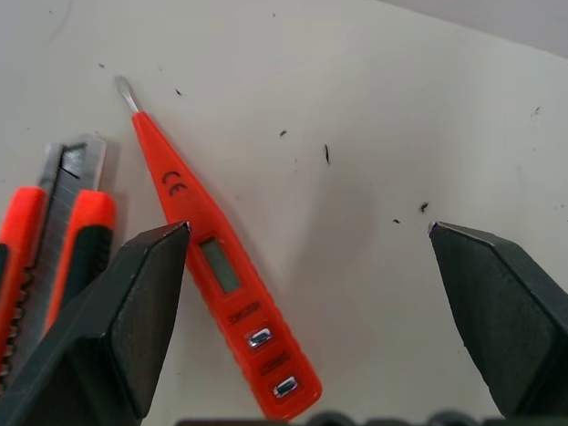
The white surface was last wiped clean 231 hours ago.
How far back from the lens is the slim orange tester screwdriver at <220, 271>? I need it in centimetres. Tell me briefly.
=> Around 10.5 cm.
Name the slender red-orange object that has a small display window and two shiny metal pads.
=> It is a digital voltage tester screwdriver.
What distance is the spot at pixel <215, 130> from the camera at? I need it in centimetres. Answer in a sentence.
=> It's 12.9 cm away.
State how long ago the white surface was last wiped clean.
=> It was last wiped clean 231 hours ago.
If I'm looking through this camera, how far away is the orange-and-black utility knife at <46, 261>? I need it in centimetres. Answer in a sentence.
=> It's 10.7 cm away.
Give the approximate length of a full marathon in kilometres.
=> About 42.2 kilometres
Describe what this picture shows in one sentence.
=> A red-orange tester screwdriver lies on a marked white surface beside an orange-and-black utility knife, with dark gripper fingers on either side.
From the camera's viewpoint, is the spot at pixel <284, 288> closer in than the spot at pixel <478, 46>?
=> yes
